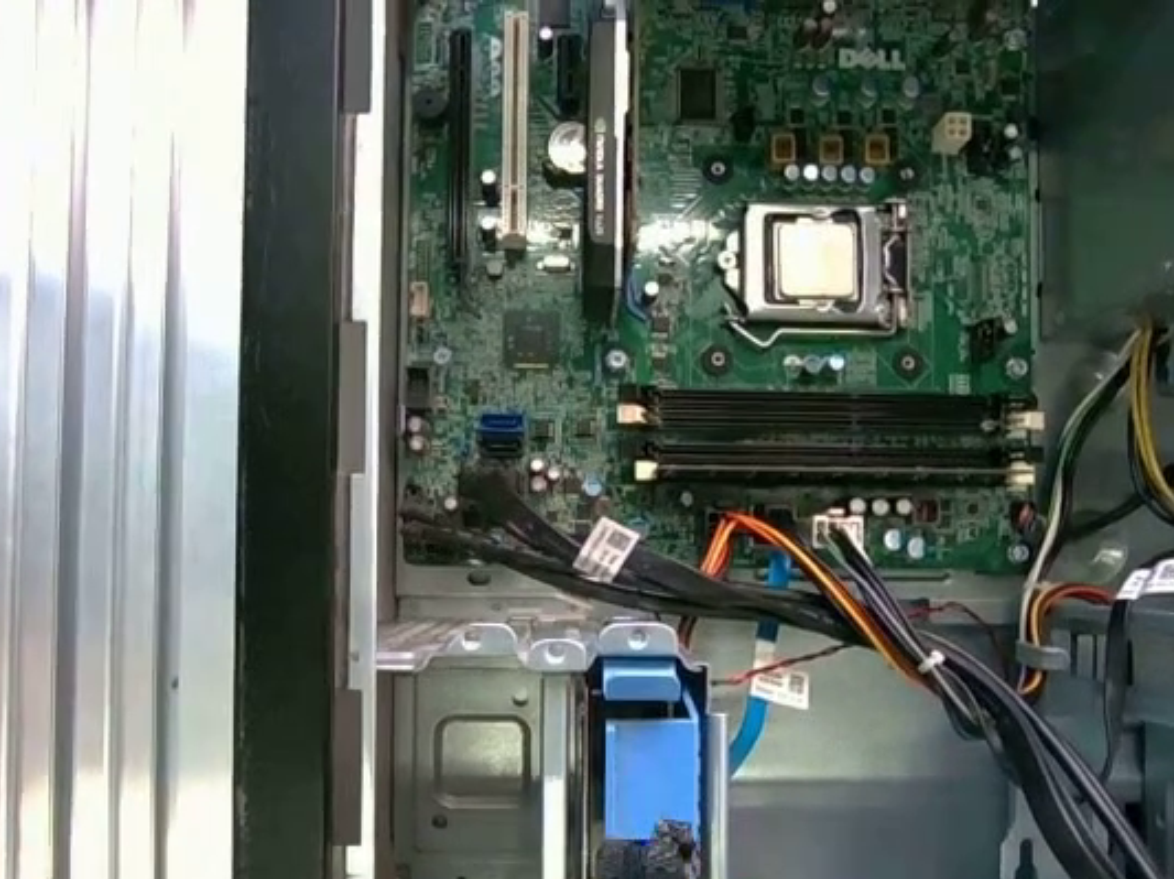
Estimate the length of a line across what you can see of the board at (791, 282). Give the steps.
Physical size: about 24.5 cm
Endpoints: (407, 276), (1032, 287)
Apparent size = sqrt((1032 - 407)^2 + (287 - 276)^2) = 625 px
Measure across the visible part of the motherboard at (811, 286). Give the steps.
Physical size: about 24.4 cm
Endpoints: (406, 286), (1031, 286)
Apparent size = 1031 - 406 = 625 px
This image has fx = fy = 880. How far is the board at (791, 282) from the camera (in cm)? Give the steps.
Distance = focal length * physical size / apparent size = 880 * 24.5 / 625 = 34.5 cm
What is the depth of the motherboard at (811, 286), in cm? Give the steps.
Distance = focal length * physical size / apparent size = 880 * 24.4 / 625 = 34.4 cm
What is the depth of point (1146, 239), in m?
0.287
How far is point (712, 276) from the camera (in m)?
0.337
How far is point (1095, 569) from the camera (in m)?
0.350
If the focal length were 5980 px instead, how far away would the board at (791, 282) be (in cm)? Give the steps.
Distance = focal length * physical size / apparent size = 5980 * 24.5 / 625 = 234.4 cm
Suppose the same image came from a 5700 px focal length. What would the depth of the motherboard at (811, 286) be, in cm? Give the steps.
Distance = focal length * physical size / apparent size = 5700 * 24.4 / 625 = 222.5 cm
